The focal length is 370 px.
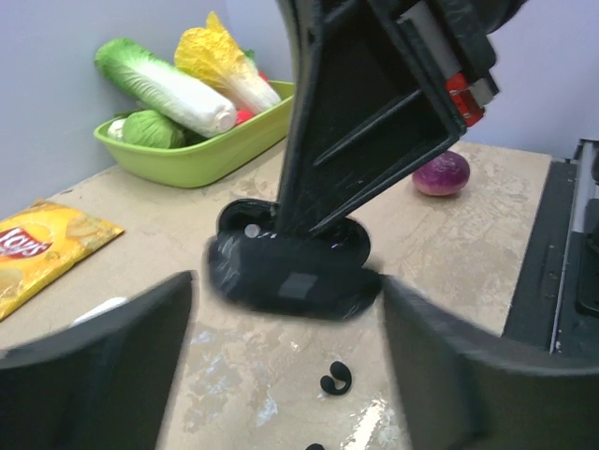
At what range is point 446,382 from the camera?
0.084 metres

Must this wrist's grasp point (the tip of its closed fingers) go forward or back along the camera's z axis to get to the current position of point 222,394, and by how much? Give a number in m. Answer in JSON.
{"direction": "forward", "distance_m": 0.153}

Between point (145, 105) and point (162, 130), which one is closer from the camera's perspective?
point (162, 130)

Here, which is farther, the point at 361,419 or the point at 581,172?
the point at 581,172

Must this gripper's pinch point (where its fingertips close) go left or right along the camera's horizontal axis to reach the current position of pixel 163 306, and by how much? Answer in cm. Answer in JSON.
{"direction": "left", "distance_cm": 3.9}

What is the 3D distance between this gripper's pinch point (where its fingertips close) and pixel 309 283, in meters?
0.023

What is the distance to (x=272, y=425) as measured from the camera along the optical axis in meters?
0.277

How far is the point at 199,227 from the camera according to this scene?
19.74 inches

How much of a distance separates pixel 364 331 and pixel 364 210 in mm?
199

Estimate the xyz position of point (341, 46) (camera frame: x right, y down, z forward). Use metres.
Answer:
(0.013, -0.068, 0.136)

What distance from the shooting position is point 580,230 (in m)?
0.421

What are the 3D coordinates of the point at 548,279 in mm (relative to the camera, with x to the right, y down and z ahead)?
(248, 53, 368)

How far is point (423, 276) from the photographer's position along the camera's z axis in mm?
388

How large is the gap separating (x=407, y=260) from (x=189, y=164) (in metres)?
0.344

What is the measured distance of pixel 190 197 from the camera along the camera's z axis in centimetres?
57.1

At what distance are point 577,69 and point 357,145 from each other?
58.1 centimetres

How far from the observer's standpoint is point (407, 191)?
1.716 feet

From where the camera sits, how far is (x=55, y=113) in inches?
23.78

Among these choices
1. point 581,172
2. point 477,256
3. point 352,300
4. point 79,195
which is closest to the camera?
point 352,300

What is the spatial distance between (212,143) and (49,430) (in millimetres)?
508

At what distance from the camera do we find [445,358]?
0.279 ft

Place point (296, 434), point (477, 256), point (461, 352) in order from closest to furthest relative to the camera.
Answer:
point (461, 352), point (296, 434), point (477, 256)

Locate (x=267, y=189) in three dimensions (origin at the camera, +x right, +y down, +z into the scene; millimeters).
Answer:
(-59, -59, 567)

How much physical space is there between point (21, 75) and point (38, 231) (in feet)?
0.855

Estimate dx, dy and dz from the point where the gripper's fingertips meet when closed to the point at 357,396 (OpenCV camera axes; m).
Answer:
(0.050, 0.109, 0.141)

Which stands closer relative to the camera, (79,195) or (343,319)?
(343,319)

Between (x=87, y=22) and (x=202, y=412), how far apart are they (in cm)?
65.0
